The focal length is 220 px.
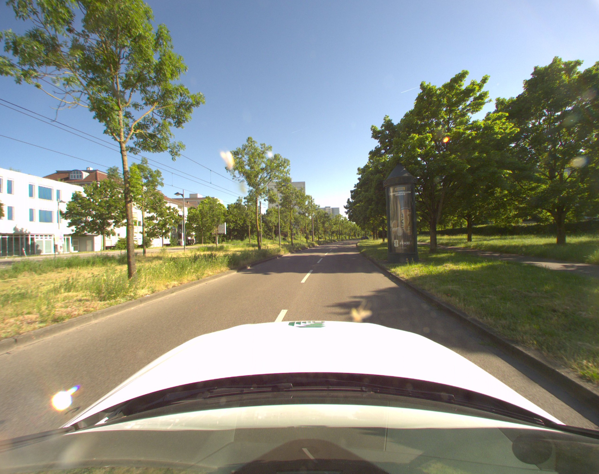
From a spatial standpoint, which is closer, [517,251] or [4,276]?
[4,276]

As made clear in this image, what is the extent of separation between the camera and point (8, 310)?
4368mm

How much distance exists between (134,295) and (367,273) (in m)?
7.90

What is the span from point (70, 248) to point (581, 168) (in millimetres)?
58591

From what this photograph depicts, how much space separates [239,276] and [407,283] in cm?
613

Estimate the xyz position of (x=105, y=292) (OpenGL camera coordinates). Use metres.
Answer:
(-4.39, -1.24, -4.95)

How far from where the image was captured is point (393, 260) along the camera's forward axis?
11330mm

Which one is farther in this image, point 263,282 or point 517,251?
point 517,251

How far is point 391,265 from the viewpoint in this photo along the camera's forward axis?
1015 cm

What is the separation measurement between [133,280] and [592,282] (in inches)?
425

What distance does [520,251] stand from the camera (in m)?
13.2

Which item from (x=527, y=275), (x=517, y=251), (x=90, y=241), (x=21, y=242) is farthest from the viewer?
(x=90, y=241)

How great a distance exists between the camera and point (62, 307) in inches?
172

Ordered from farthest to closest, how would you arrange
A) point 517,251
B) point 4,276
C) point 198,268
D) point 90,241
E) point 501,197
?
point 90,241
point 501,197
point 517,251
point 4,276
point 198,268

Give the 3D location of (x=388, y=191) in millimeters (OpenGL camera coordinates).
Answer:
(4485, 2278, -11798)

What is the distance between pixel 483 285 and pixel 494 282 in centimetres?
32

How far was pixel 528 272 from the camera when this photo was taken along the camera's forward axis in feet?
21.6

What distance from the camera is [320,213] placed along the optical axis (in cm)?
4701

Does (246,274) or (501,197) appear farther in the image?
(501,197)

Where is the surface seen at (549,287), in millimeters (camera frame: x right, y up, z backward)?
(5234, -1096, -4779)

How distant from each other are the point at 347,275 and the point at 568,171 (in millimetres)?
23775

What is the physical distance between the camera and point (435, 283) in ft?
20.1

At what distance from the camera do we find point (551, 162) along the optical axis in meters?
17.0
